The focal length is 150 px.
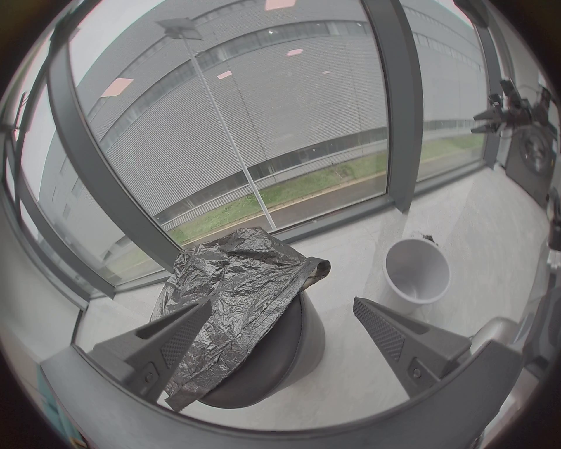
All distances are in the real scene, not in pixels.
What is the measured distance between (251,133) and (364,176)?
65.0 centimetres

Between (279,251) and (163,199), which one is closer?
(279,251)

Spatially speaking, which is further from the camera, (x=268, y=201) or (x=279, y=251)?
(x=268, y=201)

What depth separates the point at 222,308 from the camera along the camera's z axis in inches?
7.99

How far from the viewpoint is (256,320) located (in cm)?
17.0

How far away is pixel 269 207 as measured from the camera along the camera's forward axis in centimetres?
82.0

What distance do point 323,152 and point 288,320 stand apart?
70.0 cm

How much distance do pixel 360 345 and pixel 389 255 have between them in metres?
0.347

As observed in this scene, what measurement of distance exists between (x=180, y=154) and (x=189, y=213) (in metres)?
0.330

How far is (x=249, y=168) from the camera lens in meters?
0.662

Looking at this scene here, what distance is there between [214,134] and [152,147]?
0.300 meters

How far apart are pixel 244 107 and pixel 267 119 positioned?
105 mm

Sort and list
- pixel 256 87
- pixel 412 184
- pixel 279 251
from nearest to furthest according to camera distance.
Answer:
pixel 279 251, pixel 256 87, pixel 412 184

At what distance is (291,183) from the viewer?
29.63 inches

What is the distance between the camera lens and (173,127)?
471mm

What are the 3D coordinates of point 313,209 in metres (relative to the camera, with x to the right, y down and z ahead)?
(0.193, -0.089, 0.871)

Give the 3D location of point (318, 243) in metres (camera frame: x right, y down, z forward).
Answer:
(0.209, 0.103, 0.816)

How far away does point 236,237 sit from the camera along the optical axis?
0.307 metres

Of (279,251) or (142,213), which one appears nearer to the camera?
(279,251)

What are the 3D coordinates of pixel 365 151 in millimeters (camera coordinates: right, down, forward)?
(445, -388, 682)

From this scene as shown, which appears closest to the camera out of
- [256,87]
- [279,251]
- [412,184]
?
[279,251]

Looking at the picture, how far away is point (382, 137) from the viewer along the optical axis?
633 mm

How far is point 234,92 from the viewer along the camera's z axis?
0.444 meters
